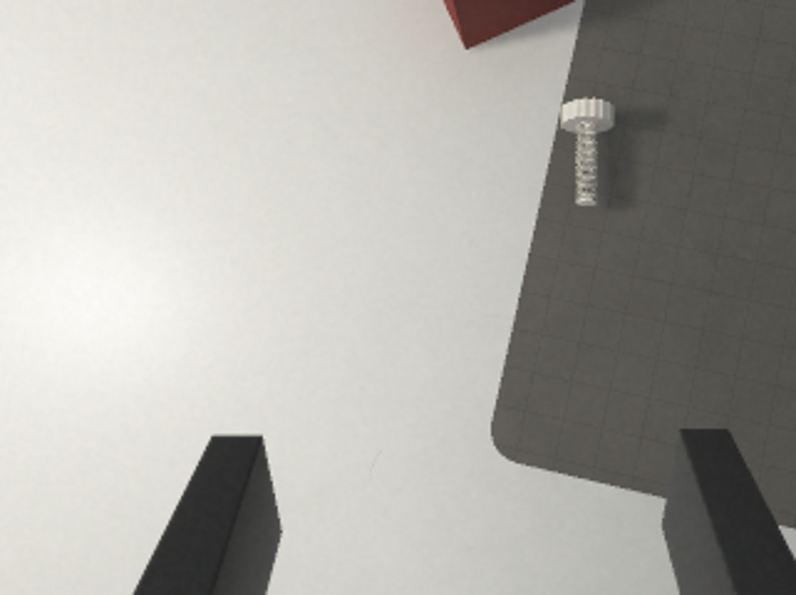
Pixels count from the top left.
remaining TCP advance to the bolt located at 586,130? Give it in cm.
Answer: 18.0
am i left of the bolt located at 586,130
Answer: Yes.
